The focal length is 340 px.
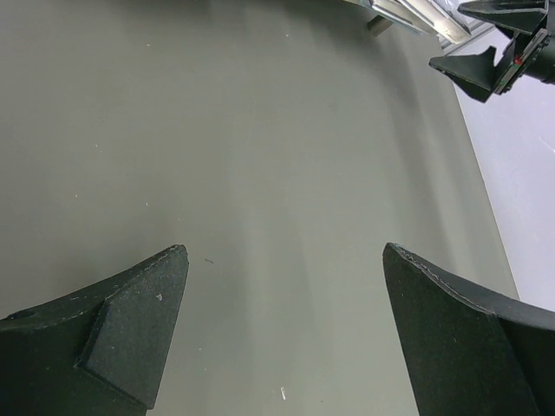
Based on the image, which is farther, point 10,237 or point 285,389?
point 285,389

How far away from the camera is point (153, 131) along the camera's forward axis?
0.731 ft

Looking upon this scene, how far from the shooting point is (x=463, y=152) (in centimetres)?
62.9

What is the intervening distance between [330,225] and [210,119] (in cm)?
14.2

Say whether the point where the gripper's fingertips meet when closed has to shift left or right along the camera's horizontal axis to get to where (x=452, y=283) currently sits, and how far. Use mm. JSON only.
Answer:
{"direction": "right", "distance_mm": 47}

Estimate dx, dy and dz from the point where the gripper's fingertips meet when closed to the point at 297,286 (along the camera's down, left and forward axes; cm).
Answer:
(4.2, -1.2, 11.5)

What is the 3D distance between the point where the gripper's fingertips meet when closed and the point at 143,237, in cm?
9.5

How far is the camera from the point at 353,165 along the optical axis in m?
0.368

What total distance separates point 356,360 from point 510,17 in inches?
14.89

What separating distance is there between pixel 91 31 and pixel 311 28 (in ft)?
0.855

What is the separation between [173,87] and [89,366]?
0.211 metres

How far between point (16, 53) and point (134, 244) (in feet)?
0.399

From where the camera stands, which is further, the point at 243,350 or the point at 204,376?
the point at 243,350

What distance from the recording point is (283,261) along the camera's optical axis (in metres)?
0.262

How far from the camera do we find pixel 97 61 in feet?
0.692

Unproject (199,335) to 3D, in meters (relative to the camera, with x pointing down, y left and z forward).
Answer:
(0.076, 0.049, 0.203)

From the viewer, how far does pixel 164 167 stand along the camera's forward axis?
220 millimetres

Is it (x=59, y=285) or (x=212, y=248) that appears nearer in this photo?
(x=59, y=285)

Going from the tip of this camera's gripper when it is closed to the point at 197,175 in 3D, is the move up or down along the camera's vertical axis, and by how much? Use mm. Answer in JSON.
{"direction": "up", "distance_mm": 42}

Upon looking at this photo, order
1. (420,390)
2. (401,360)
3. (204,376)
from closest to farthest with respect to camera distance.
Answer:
(420,390), (204,376), (401,360)

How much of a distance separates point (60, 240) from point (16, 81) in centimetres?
8.9

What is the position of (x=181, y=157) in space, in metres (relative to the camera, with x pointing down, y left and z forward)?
(-0.035, 0.068, 0.231)

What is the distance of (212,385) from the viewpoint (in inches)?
7.81

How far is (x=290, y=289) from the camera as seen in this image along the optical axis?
10.18 inches

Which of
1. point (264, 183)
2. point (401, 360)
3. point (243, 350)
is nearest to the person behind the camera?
point (243, 350)

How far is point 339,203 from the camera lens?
33.1 cm

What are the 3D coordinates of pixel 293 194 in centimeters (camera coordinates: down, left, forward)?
(-1.2, -1.0, 29.2)
